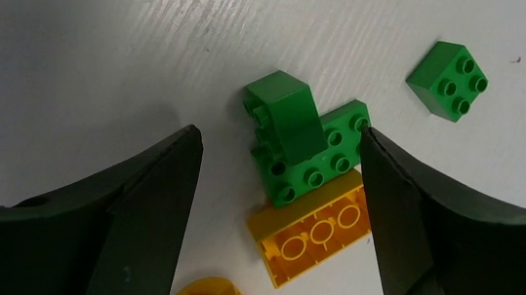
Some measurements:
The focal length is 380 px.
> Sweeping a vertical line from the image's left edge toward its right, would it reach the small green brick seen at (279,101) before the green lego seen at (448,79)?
yes
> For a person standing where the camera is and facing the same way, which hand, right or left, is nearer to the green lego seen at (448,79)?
right
